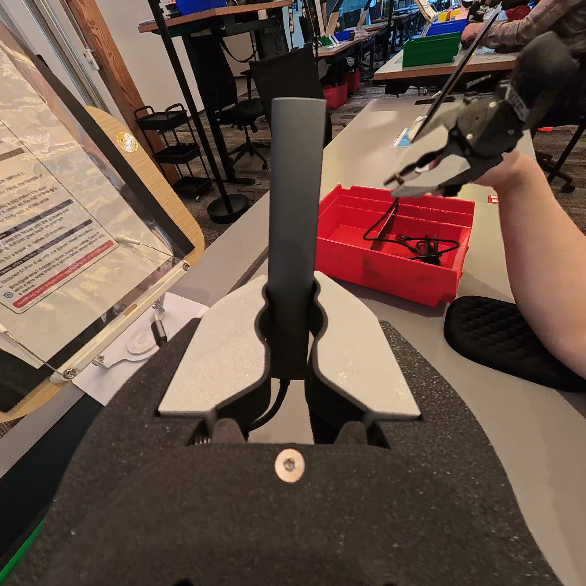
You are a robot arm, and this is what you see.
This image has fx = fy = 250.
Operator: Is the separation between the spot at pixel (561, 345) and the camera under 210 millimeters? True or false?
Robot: False
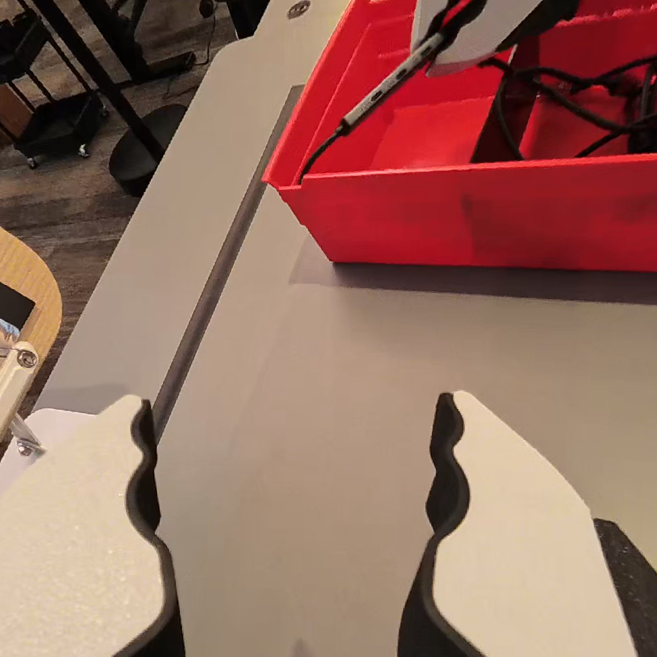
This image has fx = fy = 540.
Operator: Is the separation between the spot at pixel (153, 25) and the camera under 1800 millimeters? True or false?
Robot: False
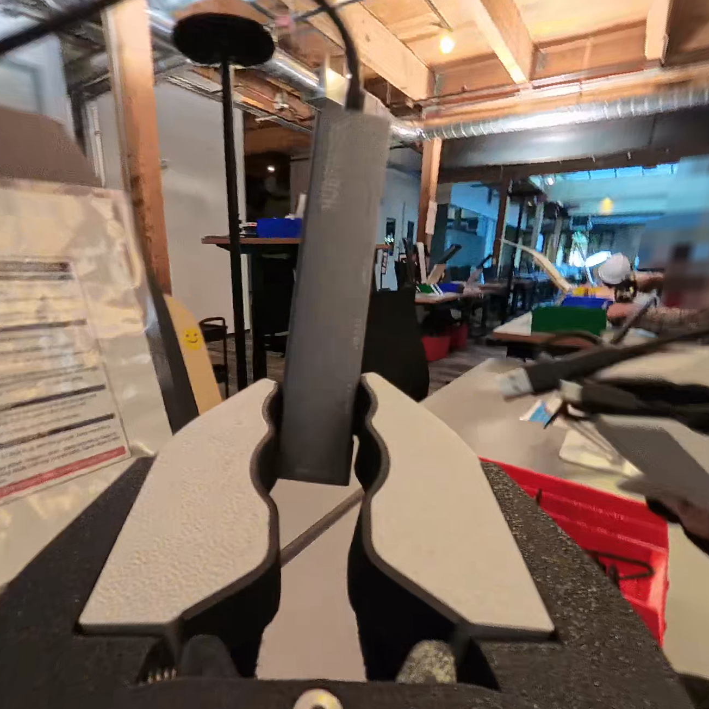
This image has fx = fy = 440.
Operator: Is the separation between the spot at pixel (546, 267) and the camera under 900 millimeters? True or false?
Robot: False
